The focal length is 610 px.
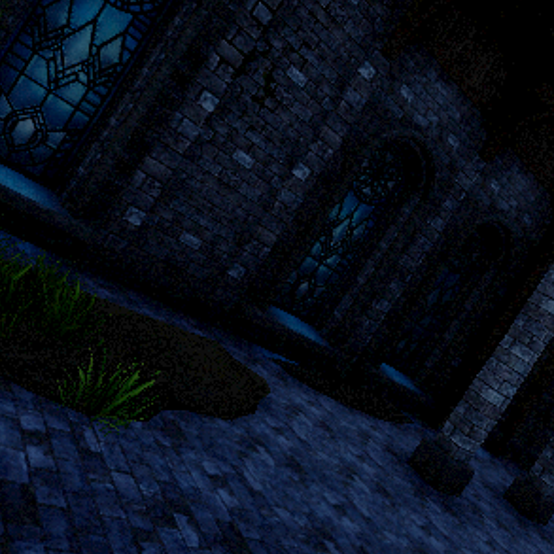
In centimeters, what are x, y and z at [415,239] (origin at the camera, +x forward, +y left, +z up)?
(1165, -275, 76)

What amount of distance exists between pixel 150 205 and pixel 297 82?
2905 millimetres

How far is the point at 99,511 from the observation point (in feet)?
13.1

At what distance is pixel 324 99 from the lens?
32.5 feet

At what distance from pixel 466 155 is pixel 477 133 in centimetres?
48

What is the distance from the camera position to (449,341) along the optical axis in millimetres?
13014

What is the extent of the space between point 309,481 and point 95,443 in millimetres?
2416

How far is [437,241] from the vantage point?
11925 millimetres

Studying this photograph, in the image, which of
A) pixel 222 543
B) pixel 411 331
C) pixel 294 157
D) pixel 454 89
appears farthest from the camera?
pixel 411 331

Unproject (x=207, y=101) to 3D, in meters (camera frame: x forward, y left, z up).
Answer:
(9.16, 0.89, 2.48)

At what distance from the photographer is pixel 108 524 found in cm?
390

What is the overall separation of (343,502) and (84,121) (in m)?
6.20

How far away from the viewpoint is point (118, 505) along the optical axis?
4.14m

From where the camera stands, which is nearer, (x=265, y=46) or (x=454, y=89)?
(x=265, y=46)

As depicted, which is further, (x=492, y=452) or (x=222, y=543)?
(x=492, y=452)

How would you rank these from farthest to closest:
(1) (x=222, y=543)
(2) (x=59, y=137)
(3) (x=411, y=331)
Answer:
(3) (x=411, y=331)
(2) (x=59, y=137)
(1) (x=222, y=543)

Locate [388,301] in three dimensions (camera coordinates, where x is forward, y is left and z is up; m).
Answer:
(11.87, -2.27, -0.48)

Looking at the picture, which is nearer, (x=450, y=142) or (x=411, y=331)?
(x=450, y=142)

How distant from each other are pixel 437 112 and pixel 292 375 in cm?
539

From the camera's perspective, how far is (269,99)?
9568 millimetres

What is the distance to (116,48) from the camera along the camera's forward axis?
29.4ft

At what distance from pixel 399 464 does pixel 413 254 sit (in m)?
4.42

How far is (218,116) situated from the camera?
9.37 meters
